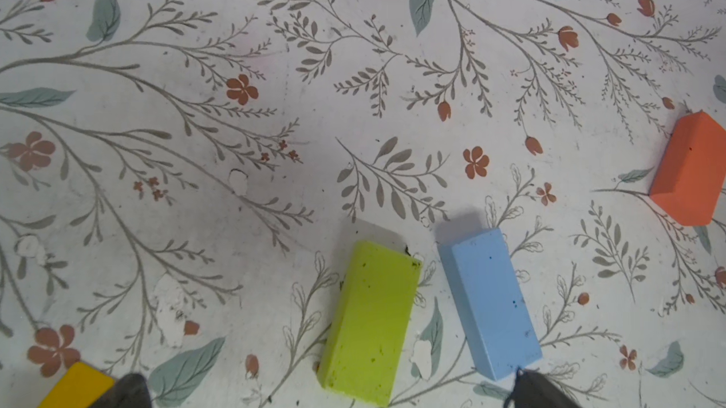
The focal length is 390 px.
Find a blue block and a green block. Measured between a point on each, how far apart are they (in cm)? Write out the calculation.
Blue block: at (488, 302), depth ~ 18.2 cm
Green block: at (369, 323), depth ~ 16.8 cm
Gap across the image ~ 5.8 cm
Depth gap = 18.2 - 16.8 = 1.4 cm
Distance = sqrt(gap across the image**2 + depth gap**2) = sqrt(5.8**2 + 1.4**2) = 6.0 cm
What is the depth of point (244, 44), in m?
0.192
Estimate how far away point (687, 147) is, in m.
0.231
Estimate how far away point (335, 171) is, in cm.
19.2
